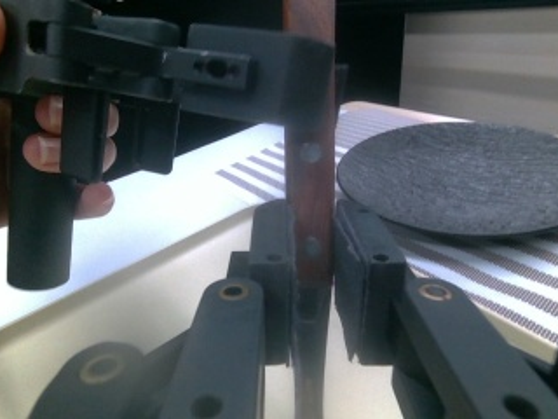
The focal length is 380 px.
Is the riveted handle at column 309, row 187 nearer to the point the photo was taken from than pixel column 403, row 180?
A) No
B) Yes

B) Yes

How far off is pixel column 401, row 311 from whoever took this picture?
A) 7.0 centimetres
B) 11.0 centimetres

A) 7.0 centimetres

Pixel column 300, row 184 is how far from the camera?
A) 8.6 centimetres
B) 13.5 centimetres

A) 8.6 centimetres

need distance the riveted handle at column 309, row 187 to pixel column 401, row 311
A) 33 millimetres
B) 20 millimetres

A) 33 millimetres

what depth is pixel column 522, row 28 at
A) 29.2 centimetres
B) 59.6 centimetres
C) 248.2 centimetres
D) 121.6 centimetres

D) 121.6 centimetres

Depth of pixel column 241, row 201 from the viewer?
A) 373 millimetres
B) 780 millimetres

A) 373 millimetres

